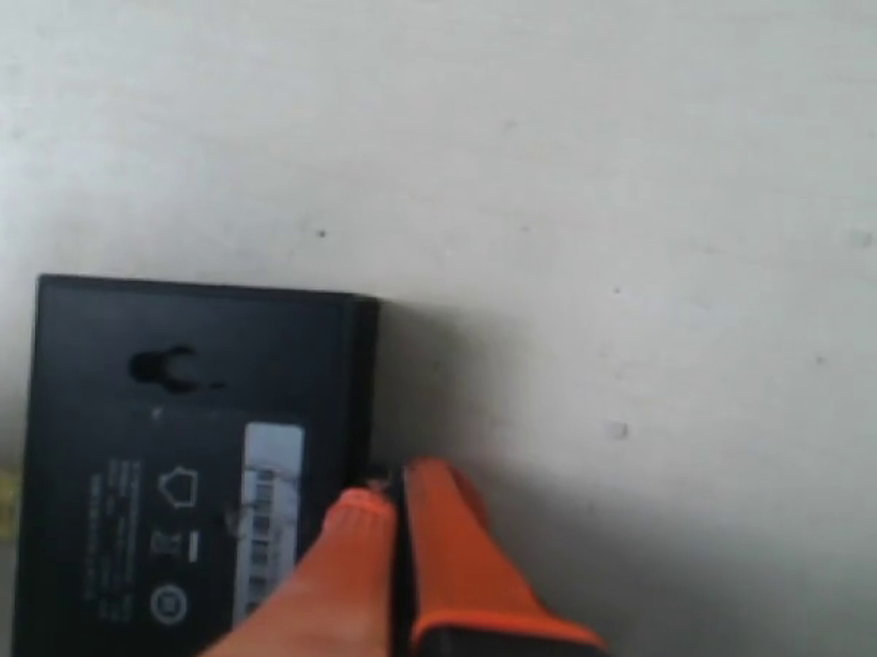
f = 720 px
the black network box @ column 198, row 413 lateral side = left
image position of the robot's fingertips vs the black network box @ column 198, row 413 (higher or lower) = lower
